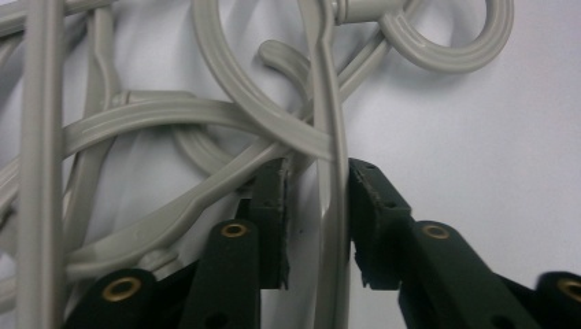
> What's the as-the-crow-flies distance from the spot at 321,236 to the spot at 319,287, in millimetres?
14 mm or so.
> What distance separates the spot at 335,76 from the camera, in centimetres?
Estimated at 9.4 cm.
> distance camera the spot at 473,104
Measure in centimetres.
Around 13.7 cm.
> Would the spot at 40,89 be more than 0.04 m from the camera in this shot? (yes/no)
Yes
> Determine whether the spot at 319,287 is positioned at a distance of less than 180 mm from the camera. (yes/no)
Yes
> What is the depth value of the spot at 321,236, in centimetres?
It's 8.6 cm away.
